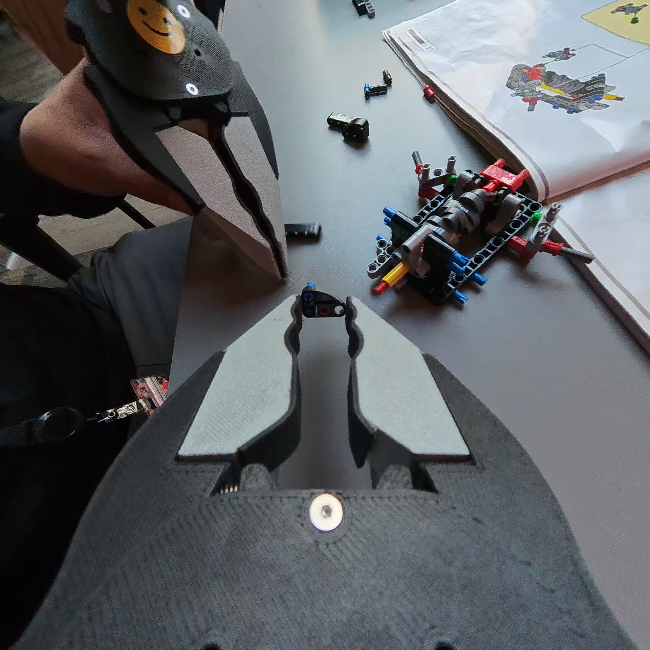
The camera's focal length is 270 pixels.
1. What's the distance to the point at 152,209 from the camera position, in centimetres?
140 centimetres
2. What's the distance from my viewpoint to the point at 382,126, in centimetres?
24 centimetres
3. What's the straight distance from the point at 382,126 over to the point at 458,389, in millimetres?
248 millimetres
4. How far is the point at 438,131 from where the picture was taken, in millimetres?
221 millimetres
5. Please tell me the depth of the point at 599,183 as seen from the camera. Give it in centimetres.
17 centimetres
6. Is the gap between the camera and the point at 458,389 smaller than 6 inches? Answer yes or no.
yes
